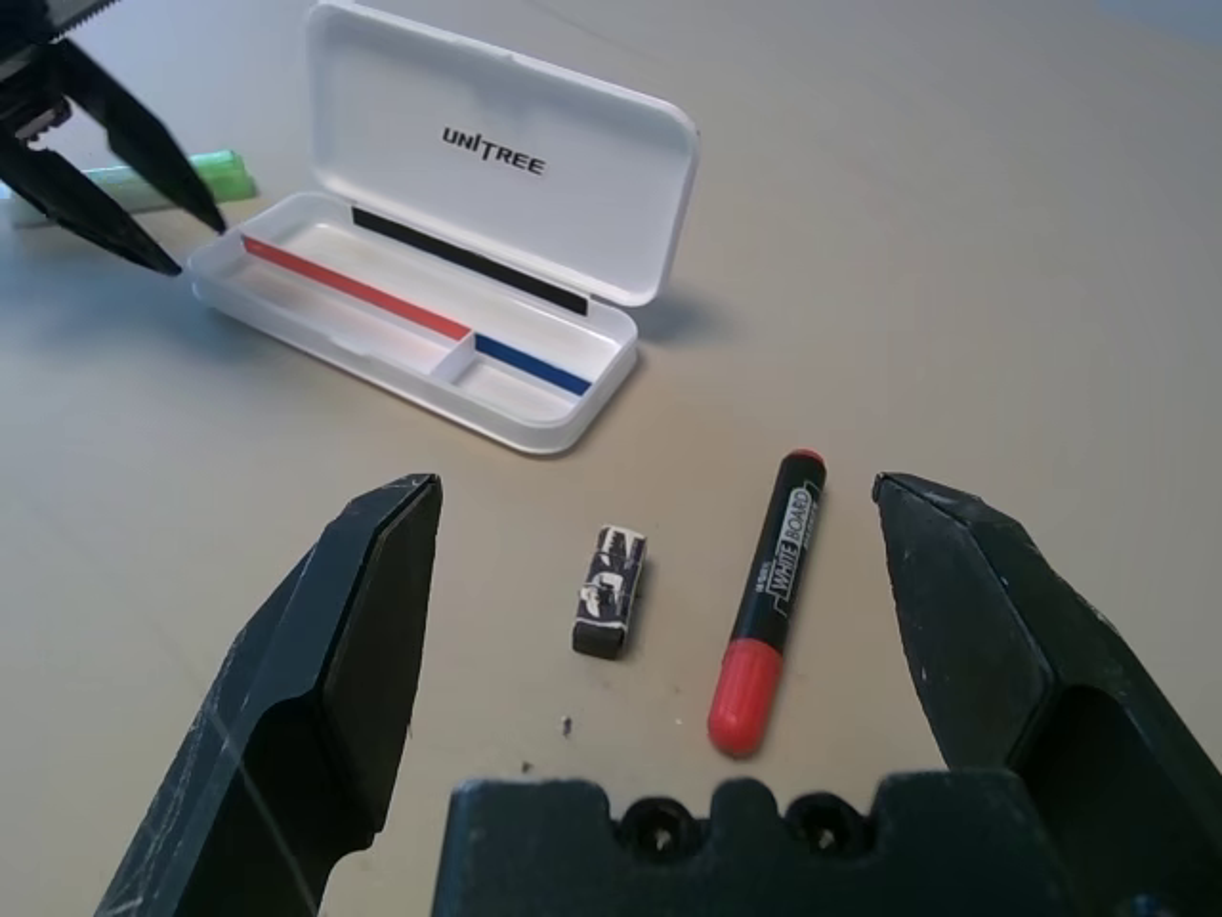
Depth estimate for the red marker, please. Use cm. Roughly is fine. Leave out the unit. 23
